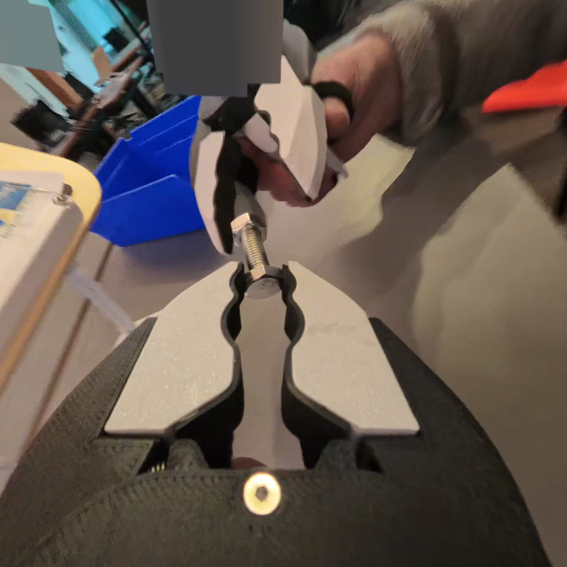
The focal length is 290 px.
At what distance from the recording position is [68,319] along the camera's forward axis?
1.595ft

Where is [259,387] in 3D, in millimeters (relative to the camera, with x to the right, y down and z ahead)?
(-22, 92, 257)

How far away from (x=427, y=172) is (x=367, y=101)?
109mm

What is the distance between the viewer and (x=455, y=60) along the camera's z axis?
262 millimetres

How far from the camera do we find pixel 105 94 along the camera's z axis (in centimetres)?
275.6

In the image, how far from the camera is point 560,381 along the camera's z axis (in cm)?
17.8

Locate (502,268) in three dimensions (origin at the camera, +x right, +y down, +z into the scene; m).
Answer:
(0.156, -0.010, 0.224)

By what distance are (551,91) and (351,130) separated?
1.551m

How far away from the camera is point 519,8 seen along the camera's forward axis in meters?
0.256

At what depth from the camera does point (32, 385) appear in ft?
1.401

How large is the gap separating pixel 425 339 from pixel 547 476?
9.1 centimetres

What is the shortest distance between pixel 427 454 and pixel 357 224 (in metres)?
0.270

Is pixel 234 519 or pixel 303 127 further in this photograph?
pixel 303 127

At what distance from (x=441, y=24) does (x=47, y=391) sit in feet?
2.009

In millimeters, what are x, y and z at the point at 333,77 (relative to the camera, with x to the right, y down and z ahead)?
(32, -138, 203)

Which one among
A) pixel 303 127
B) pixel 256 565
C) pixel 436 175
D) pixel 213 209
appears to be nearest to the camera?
pixel 256 565

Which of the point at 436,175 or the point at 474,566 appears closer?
the point at 474,566

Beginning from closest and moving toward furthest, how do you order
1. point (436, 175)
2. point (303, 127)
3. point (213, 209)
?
point (303, 127)
point (213, 209)
point (436, 175)

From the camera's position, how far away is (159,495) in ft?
0.153

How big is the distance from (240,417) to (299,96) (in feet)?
0.474

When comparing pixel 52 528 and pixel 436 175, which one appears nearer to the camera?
pixel 52 528

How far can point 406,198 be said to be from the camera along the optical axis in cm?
29.7

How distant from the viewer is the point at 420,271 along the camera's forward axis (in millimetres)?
250
